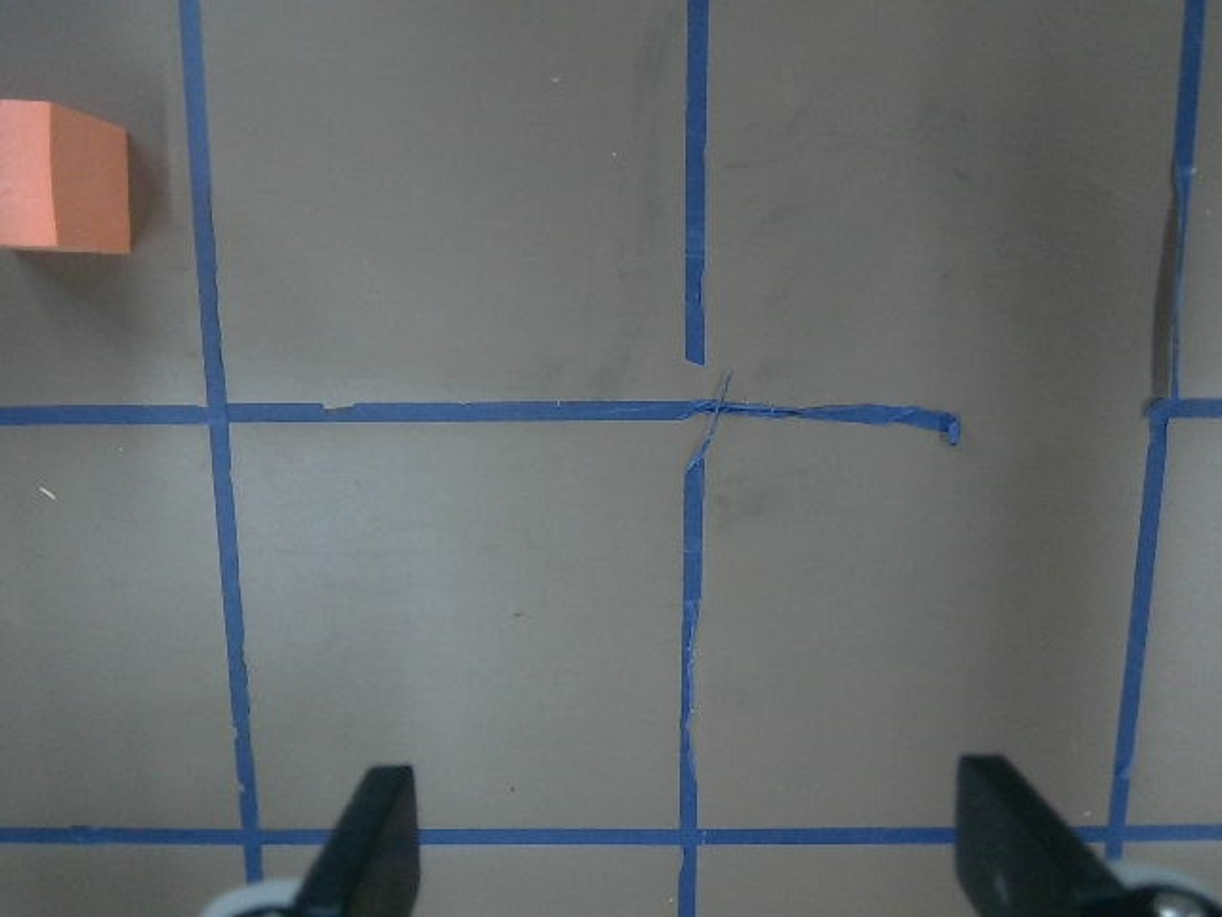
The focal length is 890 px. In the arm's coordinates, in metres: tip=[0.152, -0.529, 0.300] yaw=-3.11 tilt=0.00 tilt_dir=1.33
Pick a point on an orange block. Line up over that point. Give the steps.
Orange block: pixel (62, 153)
Going straight down, the gripper lands at: (643, 509)
Offset right in the picture ≈ -0.251 m
Offset up in the picture ≈ 0.174 m
Picture right, in the arm's axes = (cos(yaw), sin(yaw)) = (cos(-3.11), sin(-3.11)) = (-1.000, -0.032)
Picture up, in the arm's axes = (-sin(yaw), cos(yaw)) = (0.032, -1.000)
Move = offset right · picture right + offset up · picture up = -0.251 · (-1.000, -0.032) + 0.174 · (0.032, -1.000) = (0.257, -0.166) m
Goal = tip + move = (0.152, -0.529) + (0.257, -0.166) = (0.409, -0.695) m
Length of the move = √(0.257² + (-0.166)²) = 0.306 m
Lined up already (within 0.02 m)? 0.306 ≥ 0.02, so no
